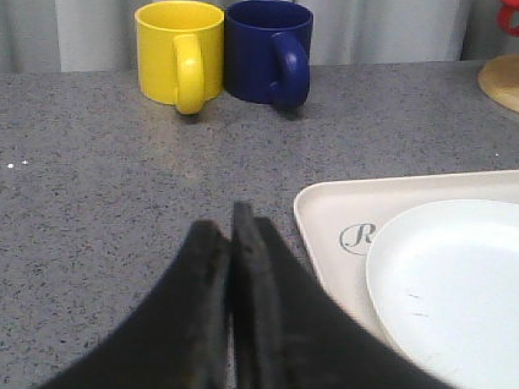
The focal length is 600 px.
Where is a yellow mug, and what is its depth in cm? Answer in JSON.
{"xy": [180, 32], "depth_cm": 56.1}
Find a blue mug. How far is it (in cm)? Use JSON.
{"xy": [267, 32], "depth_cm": 56.6}
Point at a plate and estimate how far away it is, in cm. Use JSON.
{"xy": [495, 295], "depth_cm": 38.0}
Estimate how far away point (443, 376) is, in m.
0.33
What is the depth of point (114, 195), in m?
0.47
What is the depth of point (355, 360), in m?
0.07
